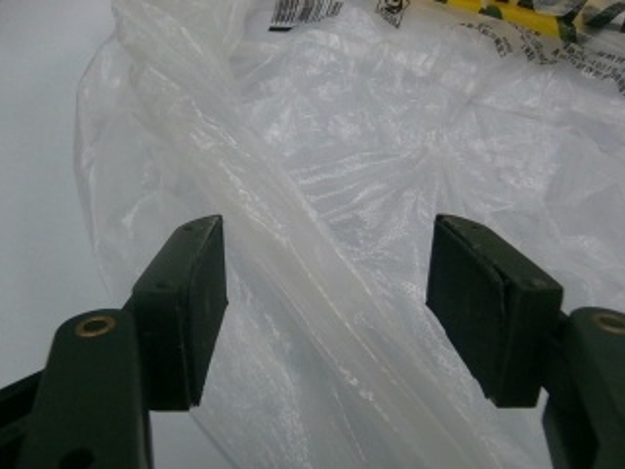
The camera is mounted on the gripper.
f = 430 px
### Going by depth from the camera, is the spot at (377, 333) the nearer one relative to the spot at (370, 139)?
yes

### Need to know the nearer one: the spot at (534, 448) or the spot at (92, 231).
the spot at (534, 448)

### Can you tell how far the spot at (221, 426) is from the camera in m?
around 0.138 meters

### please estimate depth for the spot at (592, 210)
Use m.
around 0.156 meters

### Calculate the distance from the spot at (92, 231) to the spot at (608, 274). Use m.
around 0.198 meters

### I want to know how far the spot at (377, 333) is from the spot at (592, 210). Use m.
around 0.091 meters

